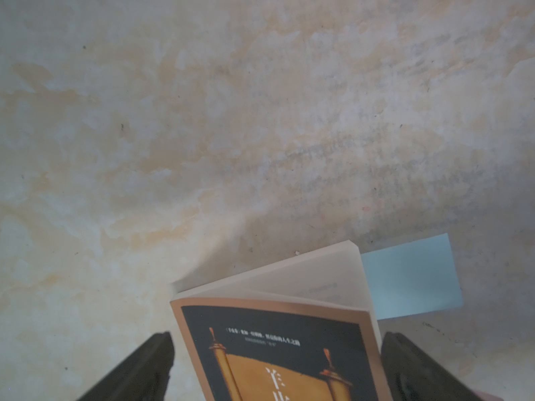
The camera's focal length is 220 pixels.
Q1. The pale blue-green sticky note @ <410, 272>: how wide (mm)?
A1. I'd estimate 67 mm.

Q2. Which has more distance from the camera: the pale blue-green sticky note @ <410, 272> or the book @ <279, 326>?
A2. The pale blue-green sticky note is deeper.

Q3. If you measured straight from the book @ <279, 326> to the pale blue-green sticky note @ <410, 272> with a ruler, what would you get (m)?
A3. approx 0.115 m

